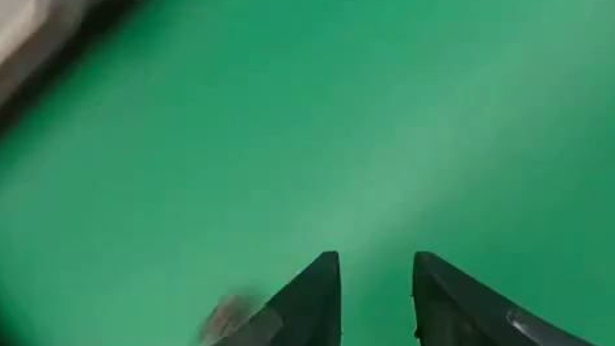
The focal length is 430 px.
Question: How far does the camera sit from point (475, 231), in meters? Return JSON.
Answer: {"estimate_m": 0.166}

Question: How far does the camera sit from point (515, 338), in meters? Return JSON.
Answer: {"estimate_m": 0.059}

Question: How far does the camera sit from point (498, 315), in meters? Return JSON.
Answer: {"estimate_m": 0.068}

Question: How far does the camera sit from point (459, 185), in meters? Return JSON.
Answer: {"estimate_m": 0.171}

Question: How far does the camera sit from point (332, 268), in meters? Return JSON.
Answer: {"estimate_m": 0.095}

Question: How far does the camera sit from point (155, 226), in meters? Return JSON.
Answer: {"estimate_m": 0.195}

